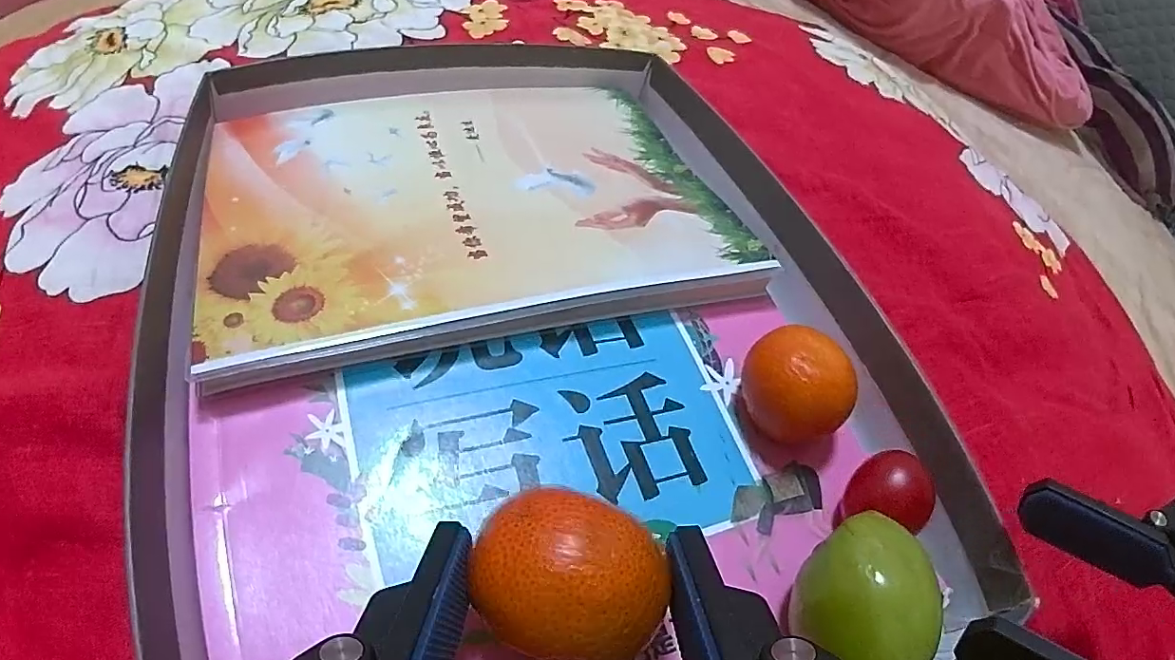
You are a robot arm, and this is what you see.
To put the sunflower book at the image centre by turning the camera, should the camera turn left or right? Left.
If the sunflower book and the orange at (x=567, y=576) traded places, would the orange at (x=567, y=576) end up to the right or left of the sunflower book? Left.
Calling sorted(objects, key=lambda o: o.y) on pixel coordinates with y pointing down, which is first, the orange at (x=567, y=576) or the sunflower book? The sunflower book.
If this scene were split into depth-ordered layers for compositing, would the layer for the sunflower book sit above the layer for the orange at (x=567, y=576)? No.
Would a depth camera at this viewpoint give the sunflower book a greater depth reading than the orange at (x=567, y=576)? Yes.
